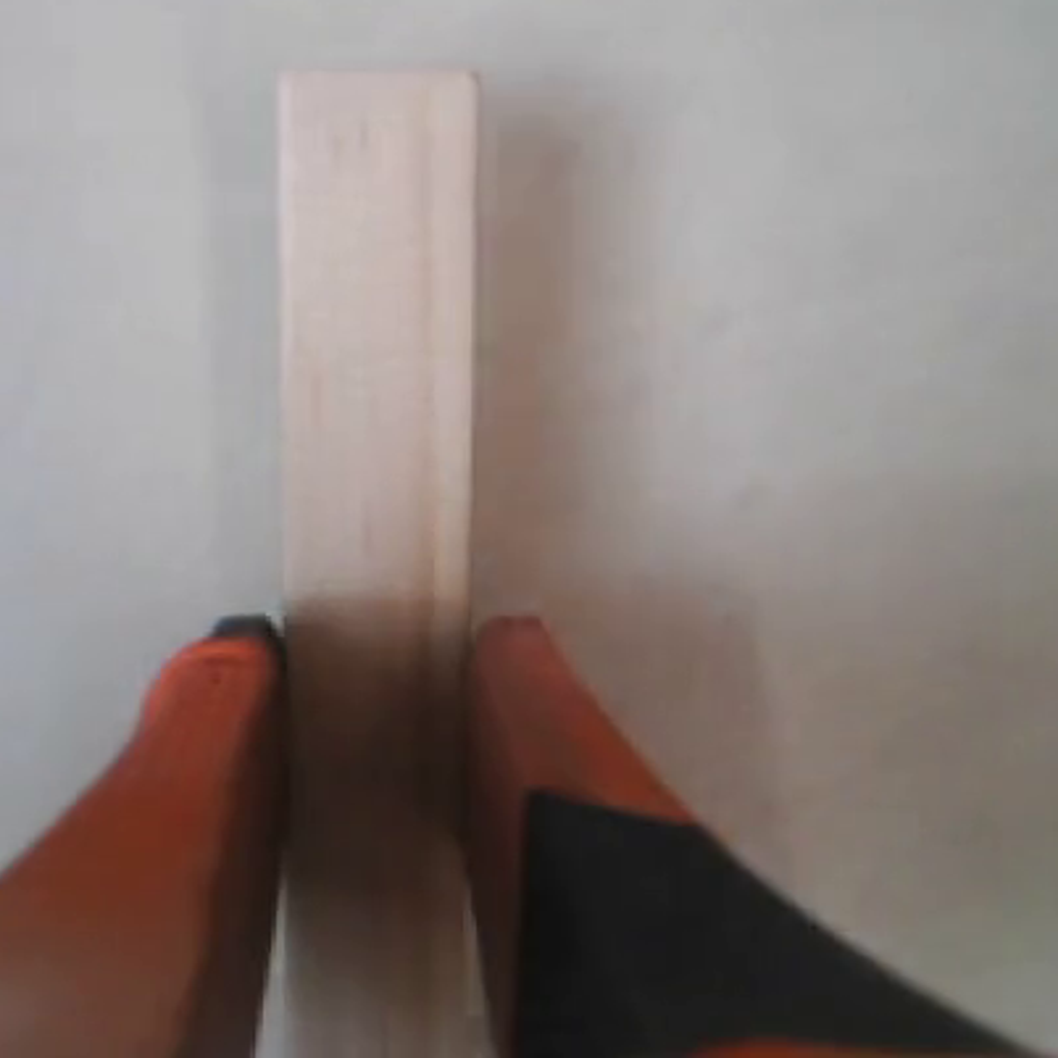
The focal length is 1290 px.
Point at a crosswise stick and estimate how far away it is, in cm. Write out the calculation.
Position in the image: (380, 148)
Edge pixels: (285, 565), (467, 565)
Apparent size = 467 − 285 = 182 px
Real size ≈ 1.6 cm
Depth = focal length × real size / apparent size = 1290 × 1.6 / 182 = 11.3 cm
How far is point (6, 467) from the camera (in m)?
0.140
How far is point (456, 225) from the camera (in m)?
0.108
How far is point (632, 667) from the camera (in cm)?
14.5
